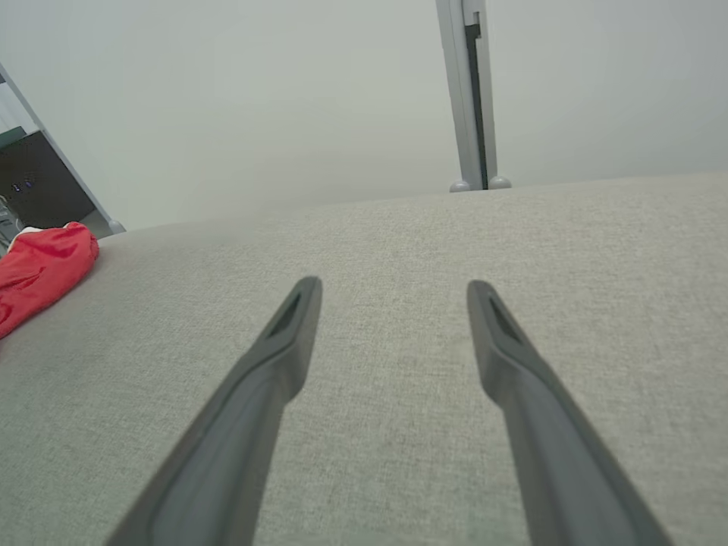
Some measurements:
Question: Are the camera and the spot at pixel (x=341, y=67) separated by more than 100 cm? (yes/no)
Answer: no

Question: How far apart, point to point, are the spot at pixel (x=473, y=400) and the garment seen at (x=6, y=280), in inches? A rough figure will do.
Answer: Best guess: 21 in.

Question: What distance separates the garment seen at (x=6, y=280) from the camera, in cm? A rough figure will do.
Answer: Maybe 45 cm.

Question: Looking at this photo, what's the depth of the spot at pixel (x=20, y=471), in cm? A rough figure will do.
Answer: The spot at pixel (x=20, y=471) sits about 25 cm away.

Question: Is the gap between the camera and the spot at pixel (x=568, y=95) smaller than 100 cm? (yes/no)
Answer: yes

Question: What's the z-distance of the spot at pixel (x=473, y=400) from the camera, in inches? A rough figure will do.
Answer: It's about 7 in away.

